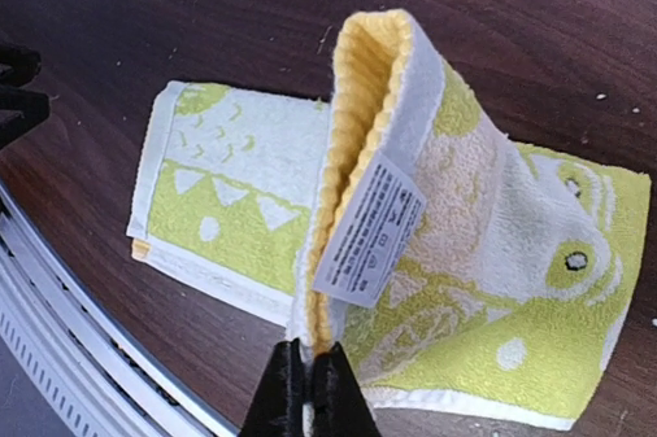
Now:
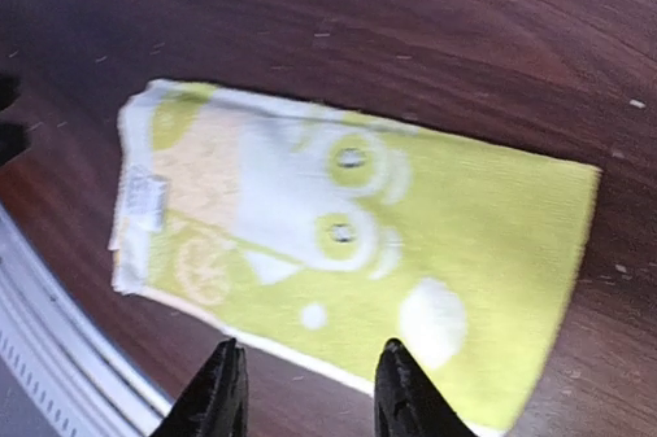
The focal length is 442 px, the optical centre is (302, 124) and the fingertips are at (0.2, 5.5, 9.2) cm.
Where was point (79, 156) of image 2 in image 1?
[96, 152]
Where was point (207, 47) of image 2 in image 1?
[219, 52]
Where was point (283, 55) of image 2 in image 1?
[288, 58]
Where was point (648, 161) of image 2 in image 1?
[611, 145]
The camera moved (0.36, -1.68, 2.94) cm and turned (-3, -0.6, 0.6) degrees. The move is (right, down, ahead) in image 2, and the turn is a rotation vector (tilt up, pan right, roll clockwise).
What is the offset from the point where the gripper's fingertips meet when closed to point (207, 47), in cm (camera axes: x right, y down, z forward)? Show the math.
In image 1: (219, 52)
Lens distortion: small
Corrected for the turn = (219, 52) rotated by (3, 0.6, -0.6) degrees = (222, 29)
Parallax in y = 29 - 47 = -18 px
Pixels from centre = 29 - 124 = -95 px
Depth = (focal length · move down - pixels from centre · move ahead) / parallax = (442 · (-1.68) - (-95) · 2.94) / (-18) = (-742.56 - (-279.3)) / (-18) = -463.26 / (-18) = 25.7 cm
Right of the camera ≈ -5.7 cm
Down from the camera ≈ -4.6 cm
Offset = (right, down, depth) - fingertips = (-5.7, -4.6, 25.7) - (0.2, 5.5, 9.2) = (-5.9, -10.1, 16.5) cm
If I closed now, would that point be between the fingertips? no
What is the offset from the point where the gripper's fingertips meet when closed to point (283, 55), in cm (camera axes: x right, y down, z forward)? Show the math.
In image 1: (288, 58)
Lens distortion: small
Corrected for the turn = (288, 58) rotated by (3, 0.6, -0.6) degrees = (292, 34)
Parallax in y = 34 - 55 = -21 px
Pixels from centre = 34 - 124 = -90 px
Depth = (focal length · move down - pixels from centre · move ahead) / parallax = (442 · (-1.68) - (-90) · 2.94) / (-21) = (-742.56 - (-264.6)) / (-21) = -477.96 / (-21) = 22.8 cm
Right of the camera = (x - centre x) · depth / focal length = (283 - 302) · 22.8 / 442 = -1.0 cm
Down from the camera = (y - centre y) · depth / focal length = (55 - 124) · 22.8 / 442 = -3.6 cm
Offset = (right, down, depth) - fingertips = (-1.0, -3.6, 22.8) - (0.2, 5.5, 9.2) = (-1.2, -9.1, 13.6) cm
If I closed now, would that point be between the fingertips? no
